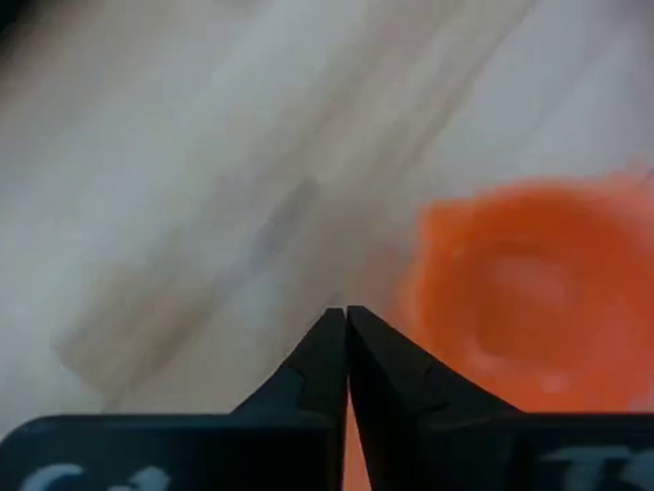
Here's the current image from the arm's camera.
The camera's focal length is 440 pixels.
Estimate the distance between the camera and pixel (113, 162).
129 mm
what depth is the orange cup at (540, 295) at
131 mm
Is pixel (123, 117) out past 200 mm from the camera? Yes or no?
no
Between the orange cup at (540, 295) and pixel (123, 117), what's the distance?
134 mm
Is pixel (191, 328) less than 60 mm out from the lens? Yes or no?
no
If you stretched a string from pixel (191, 328) straight to pixel (624, 209), how long would it be?
133 mm
